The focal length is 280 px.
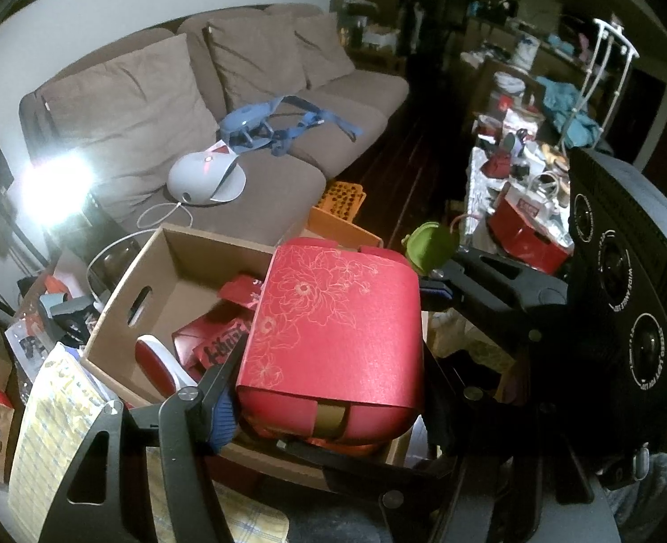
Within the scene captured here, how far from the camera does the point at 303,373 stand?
0.072 metres

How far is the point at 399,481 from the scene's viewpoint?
68mm

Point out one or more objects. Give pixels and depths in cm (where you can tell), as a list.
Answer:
- brown sofa (273, 186): 74.3 cm
- cluttered table (524, 195): 59.9 cm
- red gift box (337, 333): 7.9 cm
- bright lamp (59, 190)
- open cardboard box (163, 267): 36.9 cm

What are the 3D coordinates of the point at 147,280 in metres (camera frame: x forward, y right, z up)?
(0.339, -0.274, -0.014)

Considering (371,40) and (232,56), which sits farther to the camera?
(371,40)

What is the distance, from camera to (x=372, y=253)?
101mm

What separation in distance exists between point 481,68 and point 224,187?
1597mm

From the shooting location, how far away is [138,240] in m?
0.414

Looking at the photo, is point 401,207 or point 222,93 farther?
point 401,207

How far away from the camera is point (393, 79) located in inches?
56.23

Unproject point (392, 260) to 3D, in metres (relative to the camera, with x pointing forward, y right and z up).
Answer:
(0.098, 0.021, 0.004)

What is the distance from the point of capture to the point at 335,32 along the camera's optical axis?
126.5 cm

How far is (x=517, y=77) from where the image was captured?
99.9cm

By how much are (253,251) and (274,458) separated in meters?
0.245

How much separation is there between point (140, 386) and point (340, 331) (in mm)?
402

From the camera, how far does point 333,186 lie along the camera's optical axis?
45.81 inches

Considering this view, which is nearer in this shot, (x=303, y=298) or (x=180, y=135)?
(x=303, y=298)

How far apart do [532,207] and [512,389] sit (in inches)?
28.67
